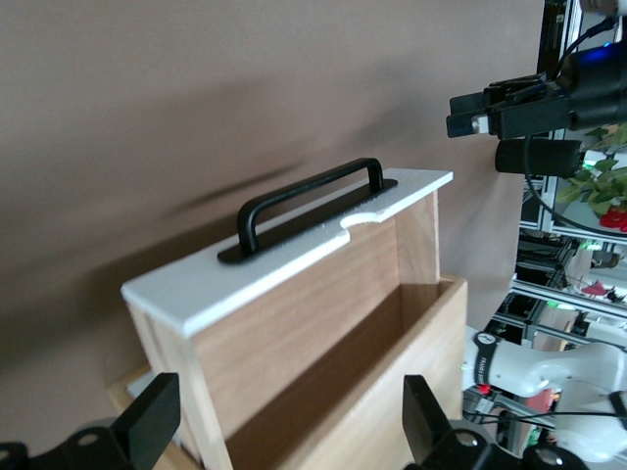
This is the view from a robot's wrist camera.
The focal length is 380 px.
> Find the distance between the spot at x=166, y=317 and the camera. Measure in mm.
218
> Let me know the depth of the spot at x=413, y=188. Measure in mm.
367
> What's the distance between the spot at x=309, y=391 and the spot at x=166, y=317 (mm)?
223
> Let me know the depth of the spot at x=309, y=391. Measure in mm.
394
> Find the distance between the spot at x=507, y=225 and the camera. Measure in mm.
1326
> What depth would a depth sensor at the camera report for the spot at x=109, y=403 (mm)?
367
